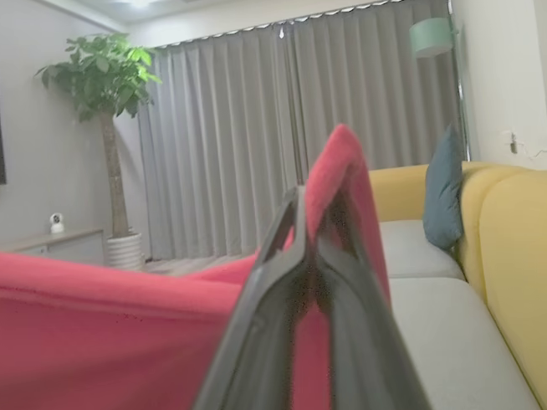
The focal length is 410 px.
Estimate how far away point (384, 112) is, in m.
3.532
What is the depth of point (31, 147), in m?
2.809
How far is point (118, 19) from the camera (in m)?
3.889
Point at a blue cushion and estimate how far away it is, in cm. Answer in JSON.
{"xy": [446, 191], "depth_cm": 157.3}
